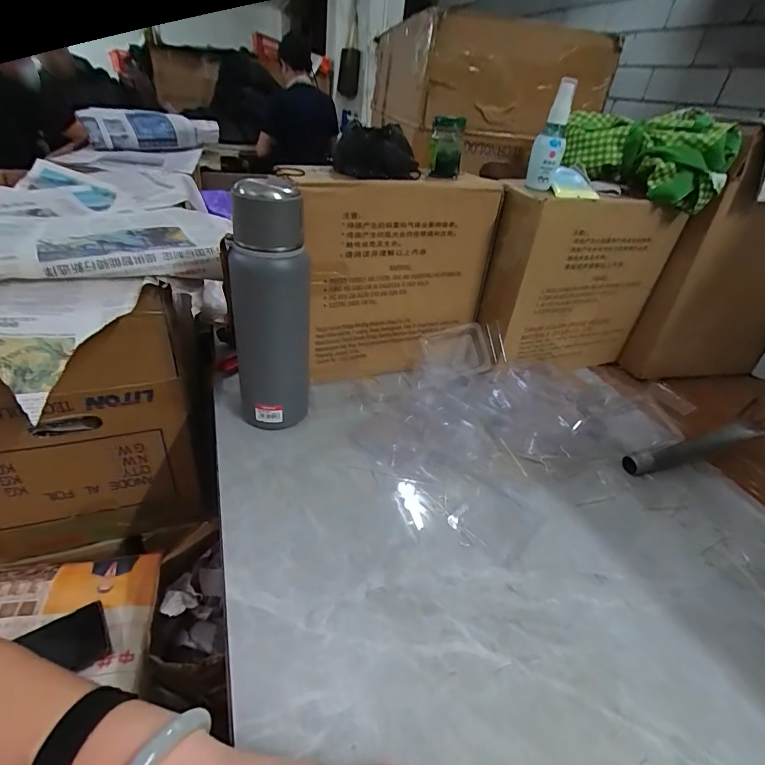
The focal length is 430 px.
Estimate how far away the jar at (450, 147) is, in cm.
55.4
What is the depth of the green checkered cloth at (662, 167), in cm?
59.9
